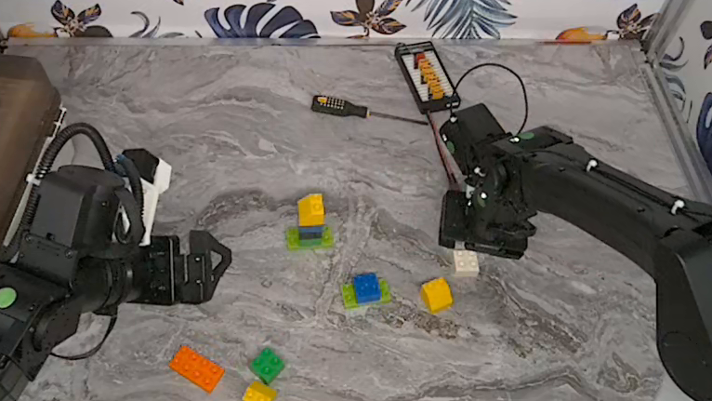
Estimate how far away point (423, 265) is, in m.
0.970
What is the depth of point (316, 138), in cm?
110.5
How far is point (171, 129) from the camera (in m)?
1.116
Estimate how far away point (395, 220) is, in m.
1.011
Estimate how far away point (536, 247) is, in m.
0.973
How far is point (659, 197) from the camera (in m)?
0.568
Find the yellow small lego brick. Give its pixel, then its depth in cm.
(312, 211), 91.7 cm
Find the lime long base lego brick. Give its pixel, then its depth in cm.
(307, 236), 98.4 cm
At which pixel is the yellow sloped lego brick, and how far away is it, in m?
(260, 397), 0.826 m
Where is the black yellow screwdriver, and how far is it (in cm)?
(341, 106), 111.5 cm
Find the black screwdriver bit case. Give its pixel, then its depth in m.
(425, 72), 1.168 m
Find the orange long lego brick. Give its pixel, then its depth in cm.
(206, 375), 86.2 cm
